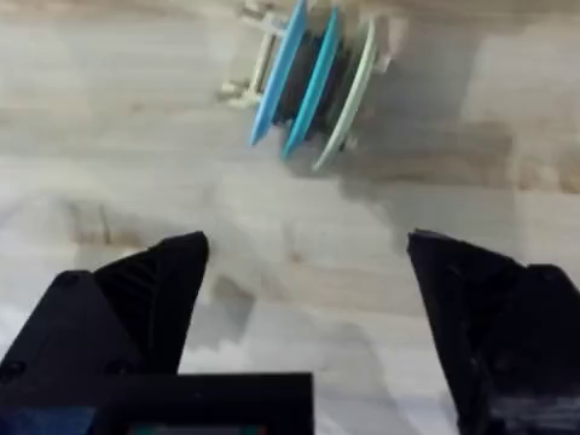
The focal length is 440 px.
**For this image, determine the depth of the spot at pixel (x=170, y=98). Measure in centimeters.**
41.0 cm

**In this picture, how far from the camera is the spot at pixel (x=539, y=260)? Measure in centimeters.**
39.5 cm

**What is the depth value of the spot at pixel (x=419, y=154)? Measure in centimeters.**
38.5 cm

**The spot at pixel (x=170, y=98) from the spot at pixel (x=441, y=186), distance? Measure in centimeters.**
25.9 cm

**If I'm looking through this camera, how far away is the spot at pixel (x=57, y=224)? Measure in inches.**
18.6 in

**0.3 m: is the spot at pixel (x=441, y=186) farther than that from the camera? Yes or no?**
yes

